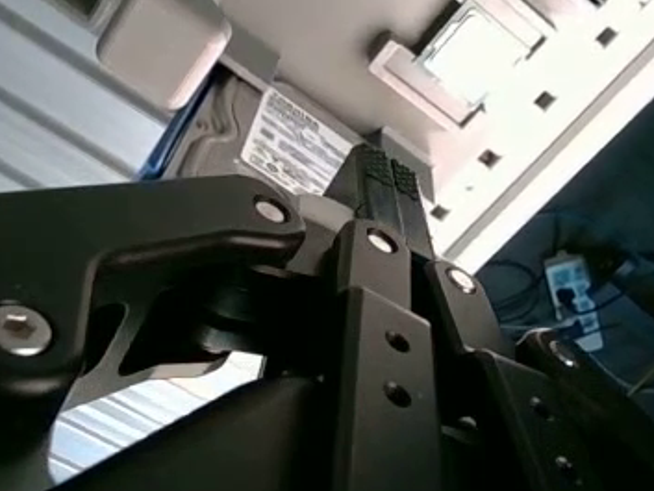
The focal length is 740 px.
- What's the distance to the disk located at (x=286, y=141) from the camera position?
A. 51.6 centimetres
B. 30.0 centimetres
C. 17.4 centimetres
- B
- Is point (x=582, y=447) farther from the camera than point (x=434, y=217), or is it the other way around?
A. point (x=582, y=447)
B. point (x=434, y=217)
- B
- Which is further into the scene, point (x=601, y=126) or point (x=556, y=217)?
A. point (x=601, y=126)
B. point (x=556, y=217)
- B
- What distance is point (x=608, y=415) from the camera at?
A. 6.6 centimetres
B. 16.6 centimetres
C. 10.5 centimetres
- C
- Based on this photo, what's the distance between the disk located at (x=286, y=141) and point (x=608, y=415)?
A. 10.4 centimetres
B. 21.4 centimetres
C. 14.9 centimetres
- B
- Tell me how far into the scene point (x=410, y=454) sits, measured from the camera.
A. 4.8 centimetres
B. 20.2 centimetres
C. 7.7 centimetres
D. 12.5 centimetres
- C
